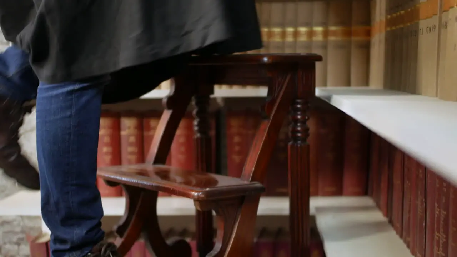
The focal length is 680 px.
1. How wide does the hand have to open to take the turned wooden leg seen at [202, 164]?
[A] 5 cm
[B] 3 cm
A
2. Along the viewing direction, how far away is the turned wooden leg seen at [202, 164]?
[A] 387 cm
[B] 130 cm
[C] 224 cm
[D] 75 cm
C
